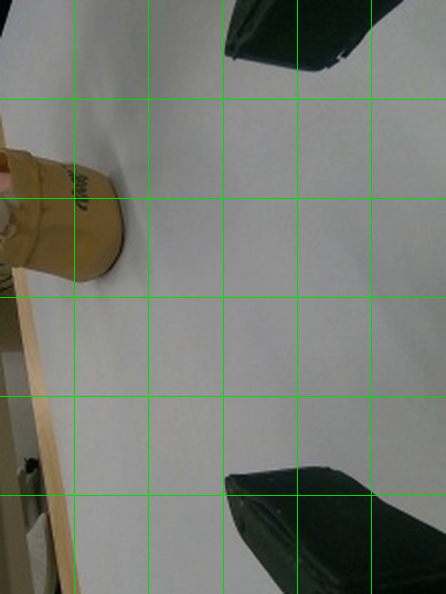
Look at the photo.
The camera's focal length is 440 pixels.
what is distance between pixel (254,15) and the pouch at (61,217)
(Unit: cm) 23.2 centimetres
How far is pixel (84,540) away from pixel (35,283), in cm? 25.0 centimetres
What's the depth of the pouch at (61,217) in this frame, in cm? 28.7 centimetres
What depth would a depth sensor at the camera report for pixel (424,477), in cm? 15.1 centimetres
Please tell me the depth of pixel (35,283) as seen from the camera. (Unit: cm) 45.0 centimetres
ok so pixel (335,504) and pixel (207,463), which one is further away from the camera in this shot pixel (207,463)
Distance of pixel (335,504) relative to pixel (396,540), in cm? 1.2 centimetres
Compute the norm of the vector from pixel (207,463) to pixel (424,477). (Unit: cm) 11.8 centimetres
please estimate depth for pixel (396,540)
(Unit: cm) 6.4 centimetres
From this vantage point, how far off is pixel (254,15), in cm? 8.2 centimetres
